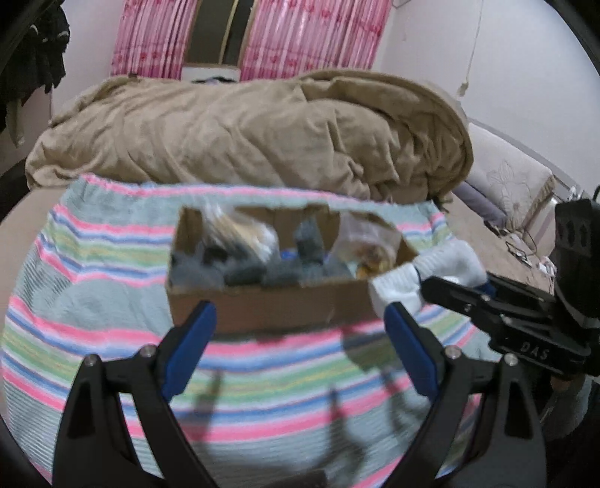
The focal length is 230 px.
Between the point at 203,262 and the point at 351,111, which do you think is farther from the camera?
the point at 351,111

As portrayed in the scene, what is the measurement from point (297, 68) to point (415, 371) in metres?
2.845

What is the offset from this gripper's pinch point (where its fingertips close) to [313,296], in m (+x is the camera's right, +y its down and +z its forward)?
(0.012, 0.007, 0.048)

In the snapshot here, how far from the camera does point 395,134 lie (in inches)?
17.81

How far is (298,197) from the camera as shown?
1.311 ft

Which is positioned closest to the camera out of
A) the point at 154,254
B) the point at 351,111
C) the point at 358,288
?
the point at 358,288

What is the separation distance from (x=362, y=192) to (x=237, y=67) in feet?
8.392

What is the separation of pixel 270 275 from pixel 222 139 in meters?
0.335

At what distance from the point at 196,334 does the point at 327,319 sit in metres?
0.151

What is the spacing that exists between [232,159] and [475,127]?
5.127ft

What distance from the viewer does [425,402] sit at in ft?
0.566

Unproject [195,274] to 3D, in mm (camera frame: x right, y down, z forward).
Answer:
(-75, 23, 156)

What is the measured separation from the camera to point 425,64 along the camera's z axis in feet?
5.133

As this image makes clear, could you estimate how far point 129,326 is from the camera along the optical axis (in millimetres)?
155

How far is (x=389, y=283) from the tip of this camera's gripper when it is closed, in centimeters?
7.6

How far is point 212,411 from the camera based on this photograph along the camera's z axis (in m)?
0.132

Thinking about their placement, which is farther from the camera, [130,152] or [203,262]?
[130,152]

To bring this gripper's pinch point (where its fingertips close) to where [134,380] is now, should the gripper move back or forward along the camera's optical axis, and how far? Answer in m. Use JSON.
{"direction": "back", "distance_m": 0.079}

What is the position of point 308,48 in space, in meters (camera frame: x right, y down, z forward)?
(0.120, -2.198, 1.915)

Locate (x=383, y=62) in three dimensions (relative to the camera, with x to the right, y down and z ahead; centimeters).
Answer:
(110.0, -233.5, 213.1)

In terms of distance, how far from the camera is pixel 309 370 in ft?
0.600

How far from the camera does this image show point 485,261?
52.7 cm

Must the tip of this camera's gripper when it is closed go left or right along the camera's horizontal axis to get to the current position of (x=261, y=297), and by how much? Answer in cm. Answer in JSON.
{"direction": "left", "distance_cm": 2.6}

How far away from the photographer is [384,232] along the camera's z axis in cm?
24.2

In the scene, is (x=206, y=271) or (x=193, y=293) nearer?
(x=193, y=293)

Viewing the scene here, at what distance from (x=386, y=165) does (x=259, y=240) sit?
38.4 centimetres

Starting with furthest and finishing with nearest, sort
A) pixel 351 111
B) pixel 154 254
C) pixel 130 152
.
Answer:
pixel 351 111 → pixel 130 152 → pixel 154 254
